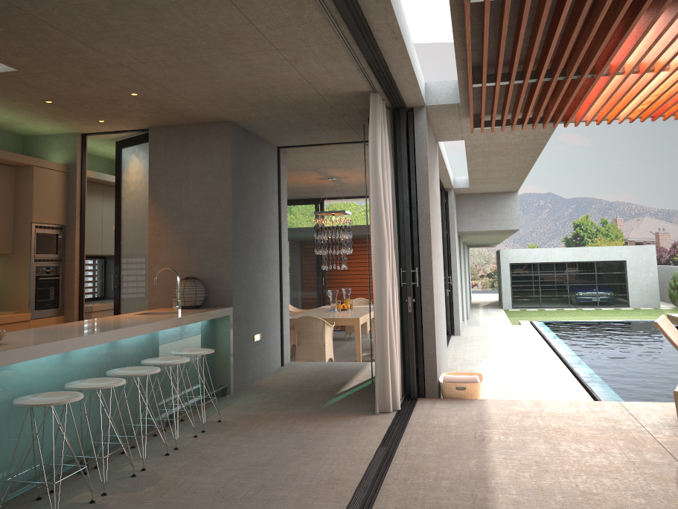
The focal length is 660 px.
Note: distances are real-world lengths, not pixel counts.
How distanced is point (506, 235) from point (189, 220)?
14722 mm

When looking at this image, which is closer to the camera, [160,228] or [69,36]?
[69,36]

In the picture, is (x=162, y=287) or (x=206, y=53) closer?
(x=206, y=53)

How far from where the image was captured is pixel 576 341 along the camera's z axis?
43.7 feet

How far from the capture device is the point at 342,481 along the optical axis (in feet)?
13.9

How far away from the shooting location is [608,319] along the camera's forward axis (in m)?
24.7

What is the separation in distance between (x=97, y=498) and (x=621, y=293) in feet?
98.3

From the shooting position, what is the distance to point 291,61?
5124 millimetres

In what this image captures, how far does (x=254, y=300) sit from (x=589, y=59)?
4668 millimetres

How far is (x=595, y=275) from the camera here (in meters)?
30.6

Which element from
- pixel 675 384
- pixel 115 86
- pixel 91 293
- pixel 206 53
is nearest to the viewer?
pixel 206 53

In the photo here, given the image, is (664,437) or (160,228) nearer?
(664,437)

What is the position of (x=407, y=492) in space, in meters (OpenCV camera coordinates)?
(0.41, 1.40, 4.08)

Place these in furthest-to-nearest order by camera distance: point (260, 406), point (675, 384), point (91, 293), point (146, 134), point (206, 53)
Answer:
1. point (91, 293)
2. point (675, 384)
3. point (146, 134)
4. point (260, 406)
5. point (206, 53)

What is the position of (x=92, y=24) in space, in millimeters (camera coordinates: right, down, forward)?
(-1627, -1513, 4189)

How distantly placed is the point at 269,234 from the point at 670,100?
4.82m

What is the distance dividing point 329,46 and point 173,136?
10.3ft

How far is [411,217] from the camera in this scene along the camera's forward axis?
7.10 m

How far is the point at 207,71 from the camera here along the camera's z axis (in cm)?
534

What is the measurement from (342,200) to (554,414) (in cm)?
1168

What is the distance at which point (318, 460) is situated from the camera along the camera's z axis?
4675 mm

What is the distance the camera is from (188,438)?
5344 millimetres

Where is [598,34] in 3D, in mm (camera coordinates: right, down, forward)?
(1787, -1506, 4420)
